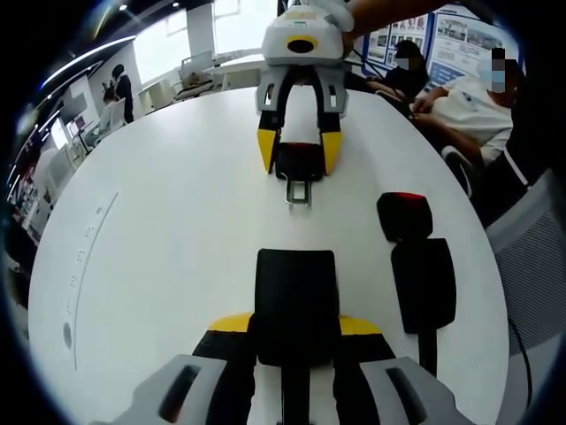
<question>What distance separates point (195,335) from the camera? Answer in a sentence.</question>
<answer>Along the camera's viewing axis, point (195,335) is 11.2cm out.</answer>
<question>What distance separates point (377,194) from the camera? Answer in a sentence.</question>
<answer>Along the camera's viewing axis, point (377,194) is 18.9cm out.</answer>
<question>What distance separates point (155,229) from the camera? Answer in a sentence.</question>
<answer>Along the camera's viewing axis, point (155,229) is 16.5cm out.</answer>
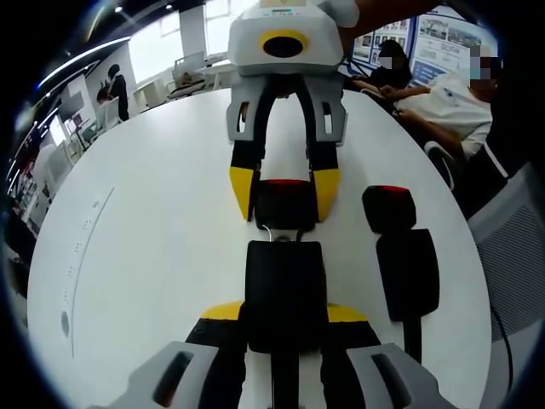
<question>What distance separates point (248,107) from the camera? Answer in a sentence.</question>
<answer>Along the camera's viewing axis, point (248,107) is 12.7cm out.</answer>
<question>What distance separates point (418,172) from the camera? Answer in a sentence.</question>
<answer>Along the camera's viewing axis, point (418,172) is 21.4cm out.</answer>
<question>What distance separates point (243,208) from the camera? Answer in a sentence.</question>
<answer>Along the camera's viewing axis, point (243,208) is 15.8cm out.</answer>
